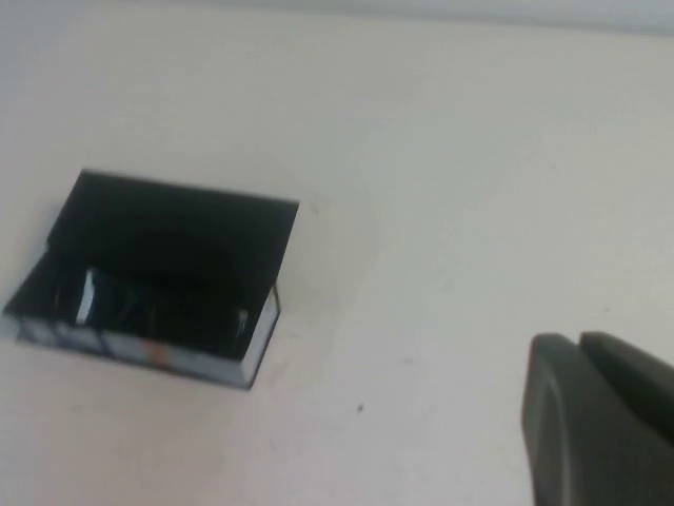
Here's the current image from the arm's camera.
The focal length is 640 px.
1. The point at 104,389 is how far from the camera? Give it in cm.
It's 43.3 cm away.
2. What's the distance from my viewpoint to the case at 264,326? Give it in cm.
About 42.7 cm.
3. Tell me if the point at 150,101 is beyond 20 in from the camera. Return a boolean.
True
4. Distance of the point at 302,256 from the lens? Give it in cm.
Approximately 50.2 cm.
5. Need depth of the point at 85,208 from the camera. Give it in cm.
Looks like 48.1 cm.
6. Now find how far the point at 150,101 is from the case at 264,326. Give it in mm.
Best guess: 349 mm.
